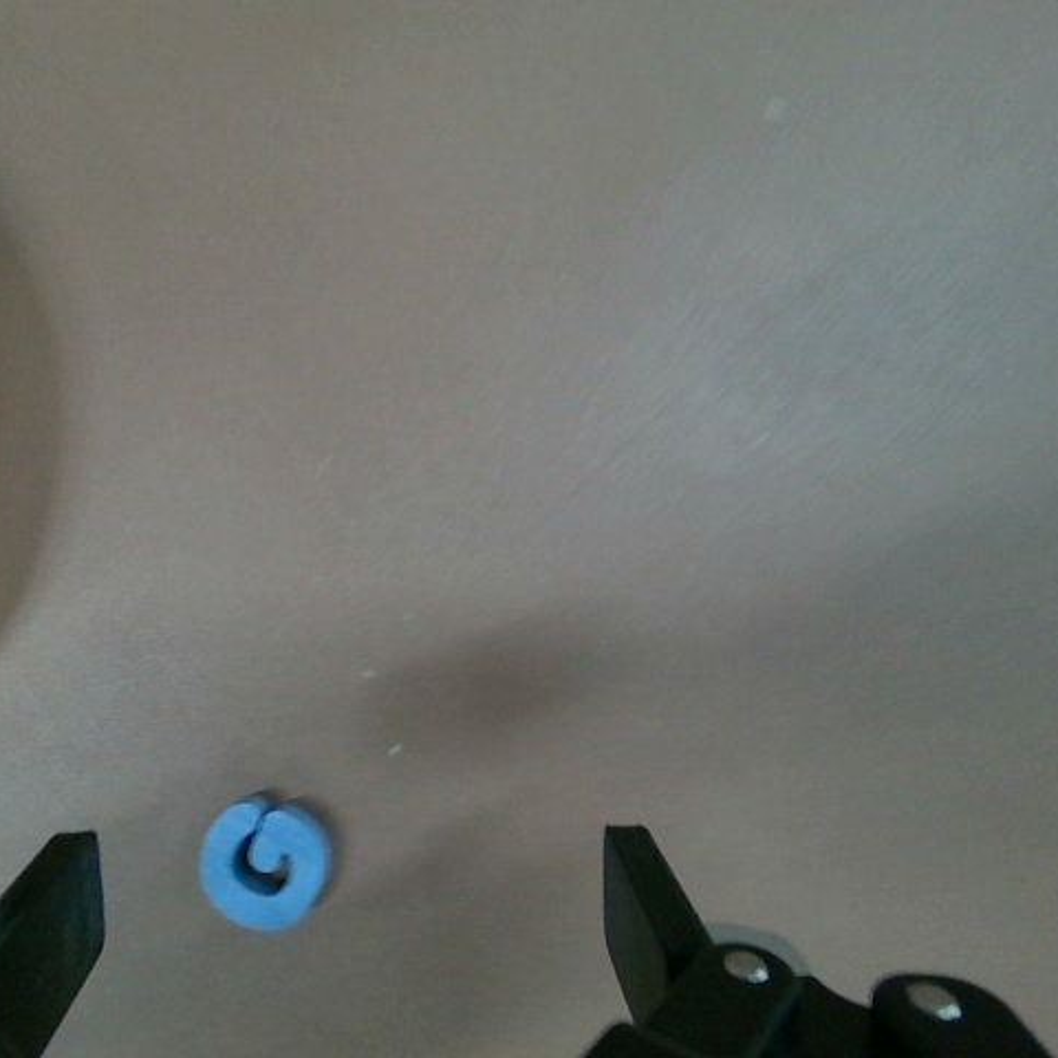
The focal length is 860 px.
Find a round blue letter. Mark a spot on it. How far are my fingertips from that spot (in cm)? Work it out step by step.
Where the fingertips would meet: at (352, 843), depth: about 16.4 cm
Round blue letter: at (267, 862), depth: about 21.5 cm
Forward = object depth - fingertip depth = 21.5 - 16.4 = 5.1 cm
Right of the fingertips: about -2.5 cm
Down from the fingertips: about 2.4 cm
Distance = sqrt(forward^2 + right^2 + down^2) = sqrt(5.1^2 + (-2.5)^2 + 2.4^2) = 6.2 cm
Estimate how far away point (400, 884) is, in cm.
21.7
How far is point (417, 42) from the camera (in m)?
0.221
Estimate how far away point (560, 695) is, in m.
0.212
